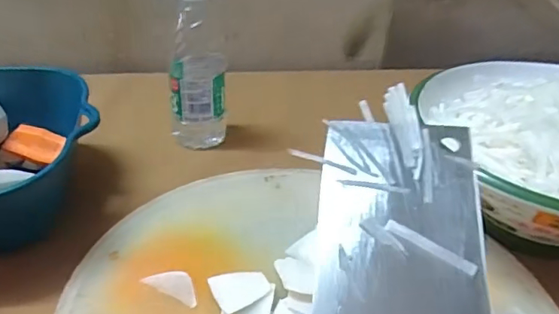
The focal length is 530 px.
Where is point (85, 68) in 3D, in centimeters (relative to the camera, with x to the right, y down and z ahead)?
(-26.5, -12.1, 70.0)

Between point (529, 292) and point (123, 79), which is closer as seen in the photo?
point (529, 292)

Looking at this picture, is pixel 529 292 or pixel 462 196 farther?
pixel 529 292

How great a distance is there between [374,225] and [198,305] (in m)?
0.158

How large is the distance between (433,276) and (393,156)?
0.070 metres

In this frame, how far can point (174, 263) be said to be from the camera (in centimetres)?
39.7

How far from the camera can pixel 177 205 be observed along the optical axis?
45.1 cm

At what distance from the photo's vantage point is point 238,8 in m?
0.708

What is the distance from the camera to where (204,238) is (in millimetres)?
416

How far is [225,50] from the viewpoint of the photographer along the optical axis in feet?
2.383

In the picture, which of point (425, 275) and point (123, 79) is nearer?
point (425, 275)

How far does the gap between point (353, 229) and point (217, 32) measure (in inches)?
19.57

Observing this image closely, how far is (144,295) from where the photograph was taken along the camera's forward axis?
0.371 meters

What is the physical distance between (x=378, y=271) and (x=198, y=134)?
342 mm

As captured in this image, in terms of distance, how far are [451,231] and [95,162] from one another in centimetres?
35.2

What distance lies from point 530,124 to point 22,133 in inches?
17.19

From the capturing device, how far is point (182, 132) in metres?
0.568

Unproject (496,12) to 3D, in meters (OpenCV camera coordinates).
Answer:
(0.318, -0.212, 0.829)

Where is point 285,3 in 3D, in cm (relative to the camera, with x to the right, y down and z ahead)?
(0.6, -20.4, 71.8)

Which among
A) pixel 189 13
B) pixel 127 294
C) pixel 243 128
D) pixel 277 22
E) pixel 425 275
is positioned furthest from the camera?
pixel 277 22

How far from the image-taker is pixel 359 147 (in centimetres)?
30.1

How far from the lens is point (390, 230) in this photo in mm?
272

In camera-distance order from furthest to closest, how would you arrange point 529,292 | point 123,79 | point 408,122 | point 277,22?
point 277,22 → point 123,79 → point 529,292 → point 408,122
